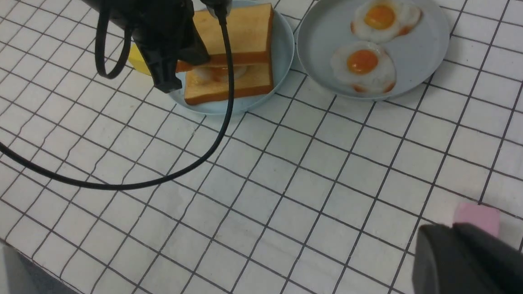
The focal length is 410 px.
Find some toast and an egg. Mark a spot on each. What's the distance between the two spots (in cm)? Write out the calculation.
Toast: at (254, 83), depth ≈ 51.9 cm
Egg: at (388, 16), depth ≈ 53.8 cm
Offset in the image plane ≈ 19.5 cm
Depth offset = 53.8 − 51.9 = 1.9 cm
Distance = √(offset in the image plane² + depth offset²) = √(19.5² + 1.9²) = 19.6 cm
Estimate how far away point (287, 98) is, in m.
0.52
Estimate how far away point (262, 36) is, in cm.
51.7
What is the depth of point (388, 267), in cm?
41.4
